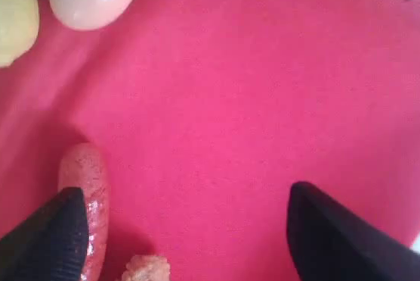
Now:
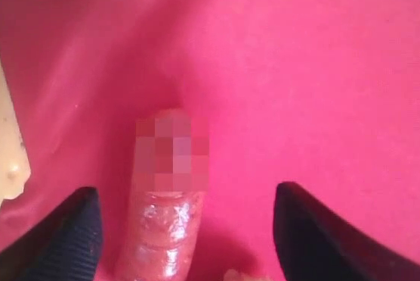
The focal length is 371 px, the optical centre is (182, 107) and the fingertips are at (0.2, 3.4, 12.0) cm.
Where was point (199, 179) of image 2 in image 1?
[105, 186]
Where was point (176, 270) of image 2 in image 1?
[93, 252]
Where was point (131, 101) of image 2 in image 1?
[53, 146]
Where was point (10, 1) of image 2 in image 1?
out of view
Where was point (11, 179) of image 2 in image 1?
out of view
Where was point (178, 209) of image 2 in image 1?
[90, 205]
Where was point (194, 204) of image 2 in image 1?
[101, 202]
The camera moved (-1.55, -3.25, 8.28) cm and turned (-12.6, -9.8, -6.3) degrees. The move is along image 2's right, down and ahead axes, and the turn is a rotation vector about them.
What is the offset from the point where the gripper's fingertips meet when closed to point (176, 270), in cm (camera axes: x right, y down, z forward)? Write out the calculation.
Same point in image 1: (93, 252)
Lens distortion: small
With the camera's turn undone = (93, 252) rotated by (12.6, 9.8, 6.3) degrees = (151, 155)
Shift in y = 155 − 270 = -115 px
Pixels from centre = 155 − 107 = 48 px
Depth = (focal length × move down − pixels from centre × move ahead) / shift = (371 × (-3.25) − 48 × 8.28) / (-115) = (-1205.75 − 397.44) / (-115) = -1603.19 / (-115) = 13.9 cm
Right of the camera ≈ -0.2 cm
Down from the camera ≈ 6.0 cm
From the fingertips = (right, down, depth) − fingertips = (-0.2, 6.0, 13.9) − (0.2, 3.4, 12.0) = (-0.4, 2.6, 1.9) cm
Between the fingers? no
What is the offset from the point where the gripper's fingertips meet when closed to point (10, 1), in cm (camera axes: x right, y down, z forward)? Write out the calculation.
Same point in image 1: out of view, so can't triangulate
Depth ≈ 15.1 cm
Right of the camera = (x − centre x) × depth / focal length = (10 − 182) × 15.1 / 371 = -7.0 cm
Down from the camera = (y − centre y) × depth / focal length = (1 − 107) × 15.1 / 371 = -4.3 cm
From the fingertips = (right, down, depth) − fingertips = (-7.0, -4.3, 15.1) − (0.2, 3.4, 12.0) = (-7.2, -7.7, 3.1) cm
Between the fingers? no
